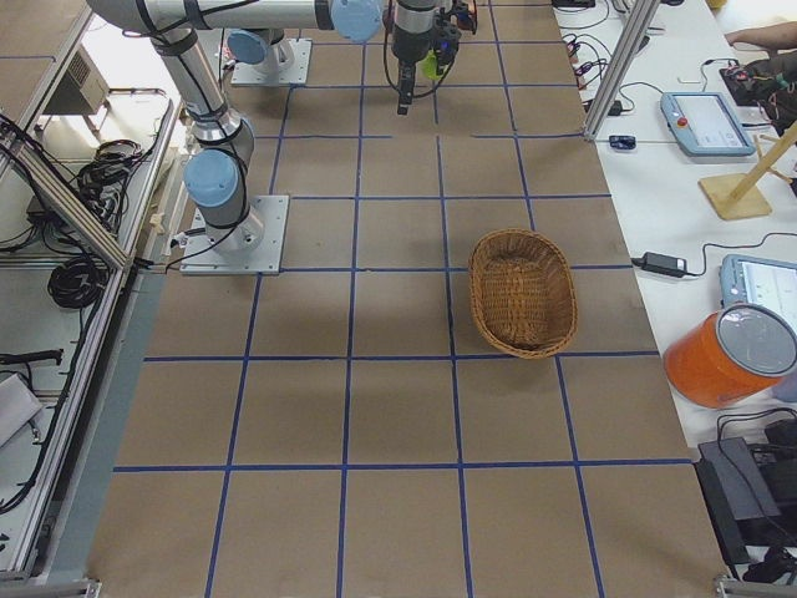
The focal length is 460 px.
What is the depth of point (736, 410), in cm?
107.2
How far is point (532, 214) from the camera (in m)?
1.27
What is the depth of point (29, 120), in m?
1.46
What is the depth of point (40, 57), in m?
1.57
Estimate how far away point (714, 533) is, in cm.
88.2
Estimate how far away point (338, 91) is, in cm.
152.5
